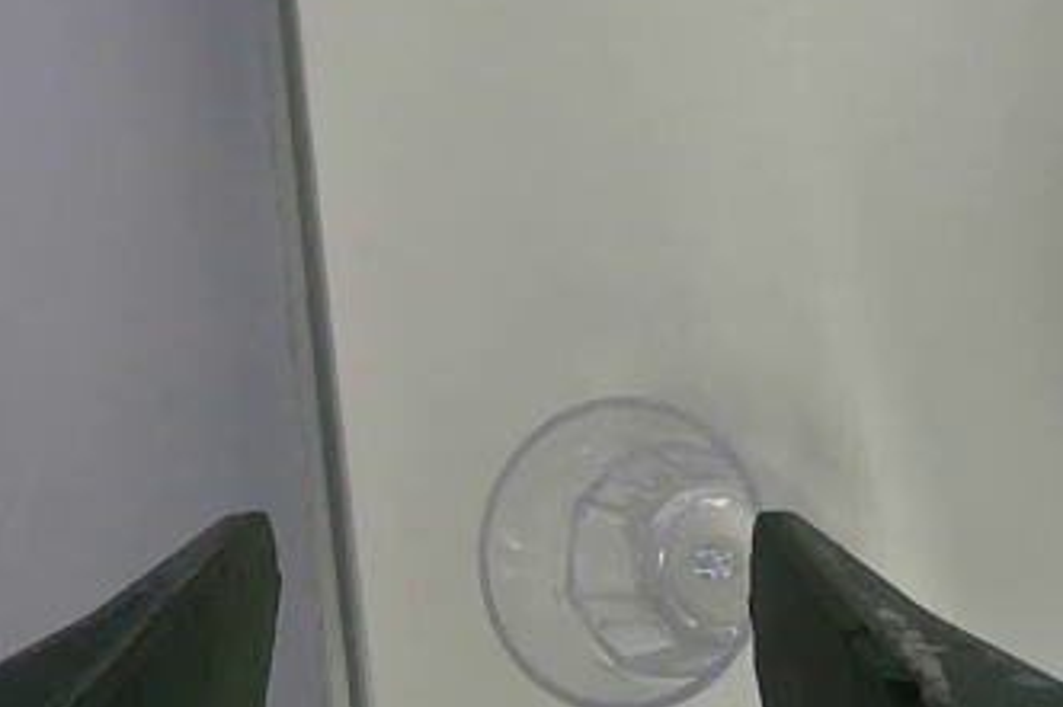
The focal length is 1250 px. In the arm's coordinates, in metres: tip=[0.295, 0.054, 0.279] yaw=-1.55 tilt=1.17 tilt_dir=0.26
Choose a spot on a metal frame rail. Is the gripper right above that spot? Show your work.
Metal frame rail: at (337, 663)
Spot straight below the gripper: (947, 607)
Offset right in the picture ~ -0.251 m
Offset up in the picture ~ -0.016 m
Picture right, in the arm's axes = (cos(yaw), sin(yaw)) = (cos(-1.55), sin(-1.55)) = (0.021, -1.000)
Picture up, in the arm's axes = (-sin(yaw), cos(yaw)) = (1.000, 0.021)
Move = offset right * picture right + offset up * picture up = -0.251 * (0.021, -1.000) + (-0.016) * (1.000, 0.021) = (-0.021, 0.251) m
New position = tip + move = (0.295, 0.054) + (-0.021, 0.251) = (0.274, 0.305) m
Length of the move = sqrt((-0.021)**2 + 0.251**2) = 0.252 m
Lined up (within 0.02 m)? 0.252 >= 0.02, so no
